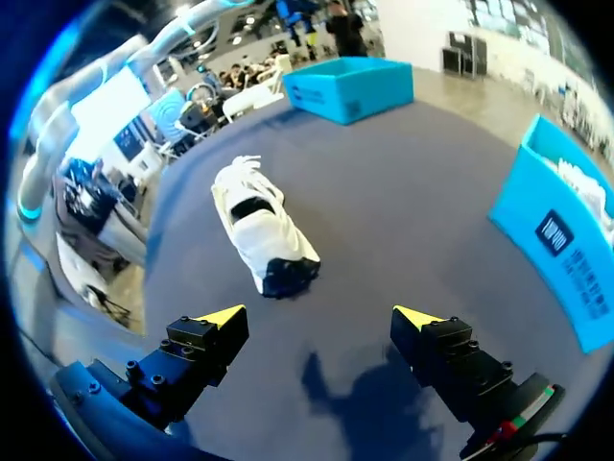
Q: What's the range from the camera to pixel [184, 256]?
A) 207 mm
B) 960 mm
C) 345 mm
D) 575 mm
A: C
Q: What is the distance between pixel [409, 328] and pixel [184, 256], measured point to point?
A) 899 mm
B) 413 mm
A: B
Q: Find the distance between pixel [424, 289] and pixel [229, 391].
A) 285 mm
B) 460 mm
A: A
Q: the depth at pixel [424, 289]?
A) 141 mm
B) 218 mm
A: B
